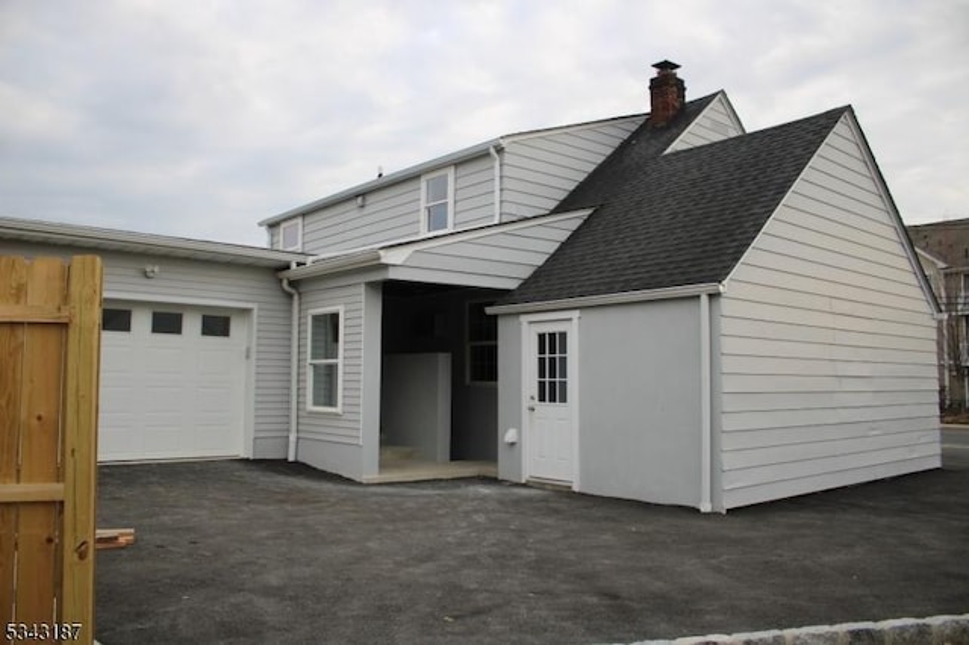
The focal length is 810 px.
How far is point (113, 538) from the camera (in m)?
4.676
